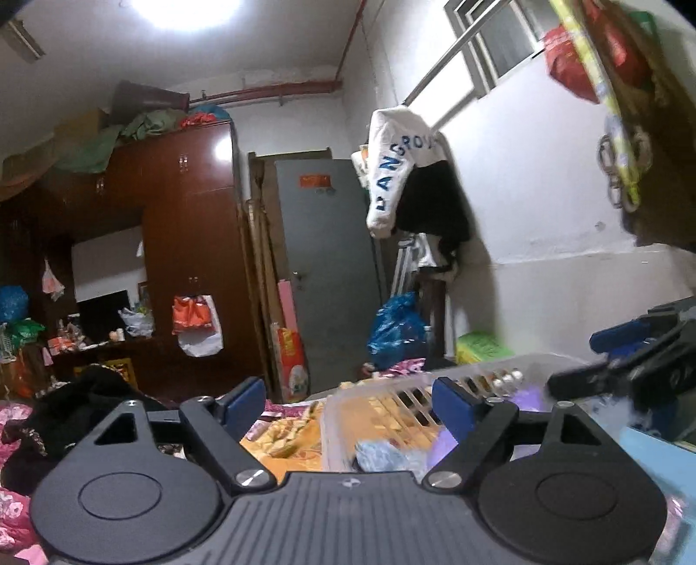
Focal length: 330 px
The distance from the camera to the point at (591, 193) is 0.7 meters.
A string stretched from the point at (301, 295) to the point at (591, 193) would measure 2.2 meters.
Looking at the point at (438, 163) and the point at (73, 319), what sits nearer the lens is the point at (438, 163).
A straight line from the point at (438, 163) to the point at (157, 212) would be 2.0 meters long.
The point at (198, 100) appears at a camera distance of 2.4 meters.
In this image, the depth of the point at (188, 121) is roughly 2.0 meters.
